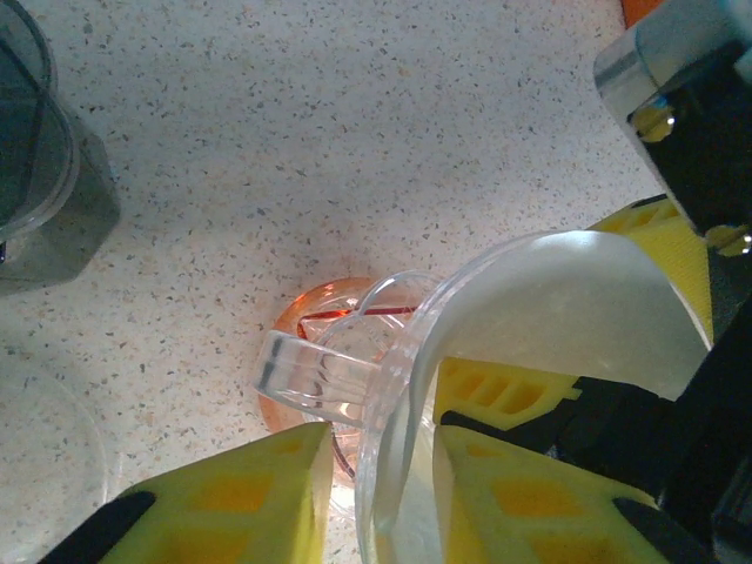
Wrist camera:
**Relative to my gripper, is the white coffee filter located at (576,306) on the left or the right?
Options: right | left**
right

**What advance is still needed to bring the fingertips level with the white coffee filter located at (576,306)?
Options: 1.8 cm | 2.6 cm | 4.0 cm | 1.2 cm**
4.0 cm

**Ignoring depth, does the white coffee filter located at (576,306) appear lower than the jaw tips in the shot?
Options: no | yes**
no

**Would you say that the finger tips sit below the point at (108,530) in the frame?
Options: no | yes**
no

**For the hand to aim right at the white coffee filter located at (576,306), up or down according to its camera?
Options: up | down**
up

